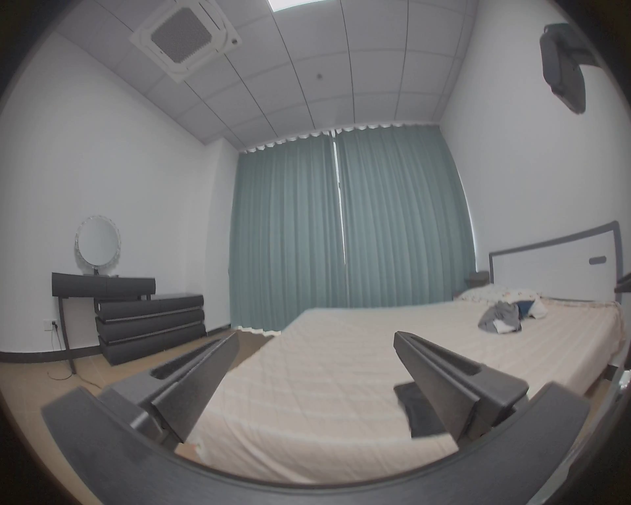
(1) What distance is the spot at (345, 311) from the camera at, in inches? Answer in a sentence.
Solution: In this image, the depth of the spot at (345, 311) is roughly 60.1in.
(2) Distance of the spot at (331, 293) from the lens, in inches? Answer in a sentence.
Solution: The spot at (331, 293) appears at a camera distance of 77.7in.
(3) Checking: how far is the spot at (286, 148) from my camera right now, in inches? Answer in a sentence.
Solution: The spot at (286, 148) appears at a camera distance of 94.4in.
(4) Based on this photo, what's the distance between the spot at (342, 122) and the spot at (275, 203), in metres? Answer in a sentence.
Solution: The spot at (342, 122) and the spot at (275, 203) are 1.549m apart.
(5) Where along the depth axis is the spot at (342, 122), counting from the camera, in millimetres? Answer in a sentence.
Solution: From where the picture was taken, the spot at (342, 122) is about 2108mm away.
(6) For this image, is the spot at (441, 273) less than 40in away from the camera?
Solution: no
